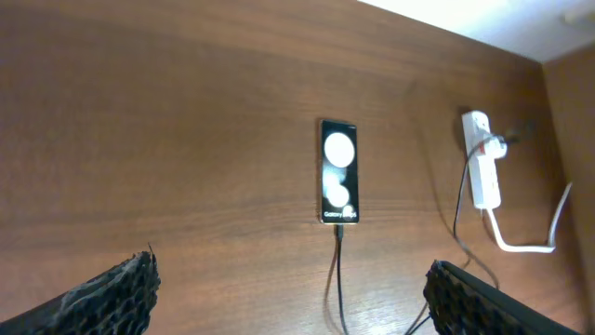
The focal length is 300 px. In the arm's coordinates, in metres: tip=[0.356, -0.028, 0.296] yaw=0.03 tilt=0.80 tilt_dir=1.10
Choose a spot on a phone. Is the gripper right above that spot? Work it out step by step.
Phone: at (337, 159)
Where the gripper would land: (185, 246)
Offset right in the picture ≈ 0.220 m
Offset up in the picture ≈ 0.134 m
Picture right, in the arm's axes = (cos(yaw), sin(yaw)) = (cos(0.03), sin(0.03)) = (1.000, 0.030)
Picture up, in the arm's axes = (-sin(yaw), cos(yaw)) = (-0.030, 1.000)
Move = offset right × picture right + offset up × picture up = 0.220 × (1.000, 0.030) + 0.134 × (-0.030, 1.000) = (0.216, 0.141) m
New position = tip + move = (0.356, -0.028) + (0.216, 0.141) = (0.572, 0.113) m
Distance to move = √(0.216² + 0.141²) = 0.258 m
Lined up (within 0.02 m)? 0.258 ≥ 0.02, so no
